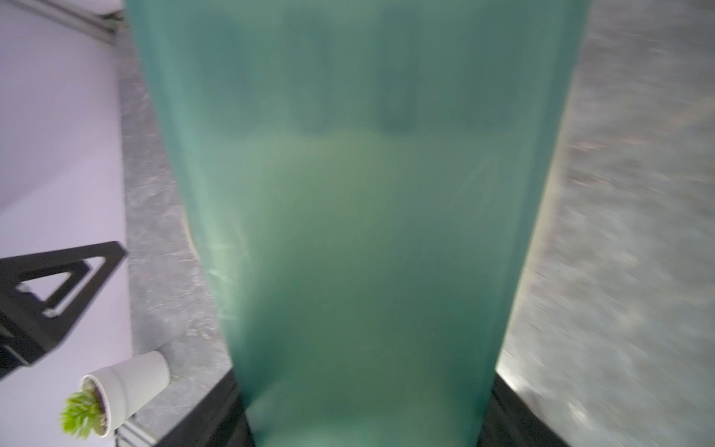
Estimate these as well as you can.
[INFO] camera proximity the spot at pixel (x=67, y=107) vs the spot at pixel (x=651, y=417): the spot at pixel (x=651, y=417)
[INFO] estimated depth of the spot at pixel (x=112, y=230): 0.500 m
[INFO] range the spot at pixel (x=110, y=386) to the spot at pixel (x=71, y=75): 0.475 m
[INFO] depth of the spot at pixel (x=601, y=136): 0.192 m
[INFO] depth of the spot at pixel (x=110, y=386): 0.375 m
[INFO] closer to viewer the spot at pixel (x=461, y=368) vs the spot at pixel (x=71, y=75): the spot at pixel (x=461, y=368)
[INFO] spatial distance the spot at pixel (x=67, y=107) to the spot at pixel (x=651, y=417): 0.821 m
